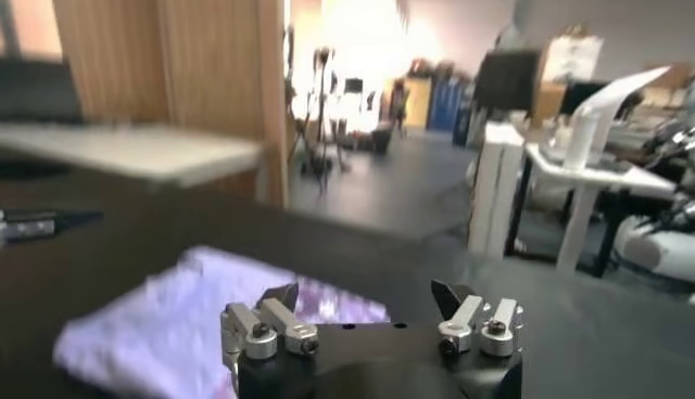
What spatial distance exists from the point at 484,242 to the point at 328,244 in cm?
84.2

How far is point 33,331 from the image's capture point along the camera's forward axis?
1.187 feet

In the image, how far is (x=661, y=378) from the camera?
0.353 meters

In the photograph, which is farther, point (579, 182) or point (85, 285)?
point (579, 182)

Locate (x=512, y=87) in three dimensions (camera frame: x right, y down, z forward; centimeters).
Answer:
(86.9, -62.8, 192.6)

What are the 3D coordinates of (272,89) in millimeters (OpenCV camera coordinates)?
(-325, -472, 1480)

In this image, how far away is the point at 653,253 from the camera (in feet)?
7.113

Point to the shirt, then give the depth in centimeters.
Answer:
(184, 324), 34.4 centimeters

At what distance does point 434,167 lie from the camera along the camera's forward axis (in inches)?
182.67

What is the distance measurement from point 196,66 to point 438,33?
586.7cm

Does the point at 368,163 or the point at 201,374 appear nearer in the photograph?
the point at 201,374

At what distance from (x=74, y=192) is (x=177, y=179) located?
0.265 m

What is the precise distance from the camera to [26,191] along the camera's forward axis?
28.32 inches

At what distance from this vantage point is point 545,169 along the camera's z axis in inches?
47.59

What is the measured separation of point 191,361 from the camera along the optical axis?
0.995ft

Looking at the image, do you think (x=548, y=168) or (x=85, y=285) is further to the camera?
(x=548, y=168)

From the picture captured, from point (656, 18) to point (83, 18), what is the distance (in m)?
6.973

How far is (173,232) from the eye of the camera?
1.945ft
